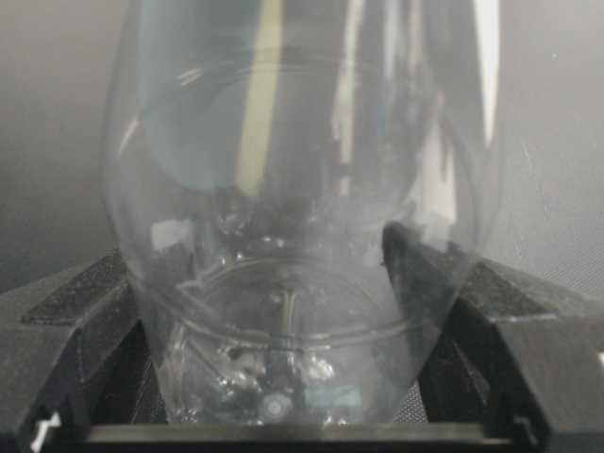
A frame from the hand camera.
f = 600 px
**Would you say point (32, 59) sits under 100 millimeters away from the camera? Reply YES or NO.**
NO

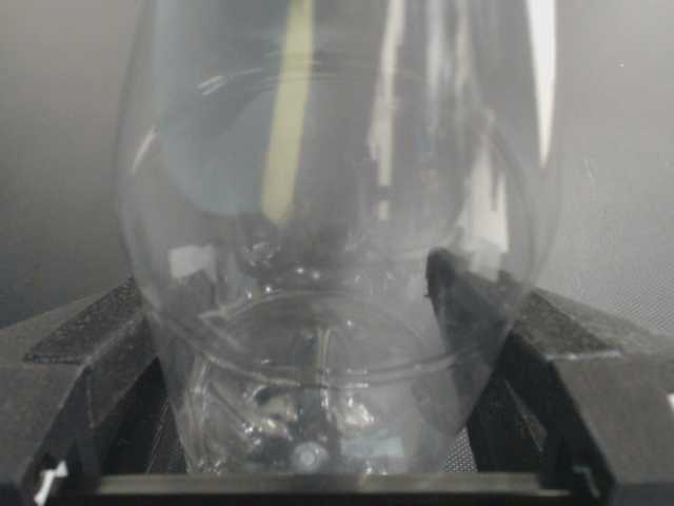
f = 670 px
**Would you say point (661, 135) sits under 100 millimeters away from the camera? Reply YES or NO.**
NO

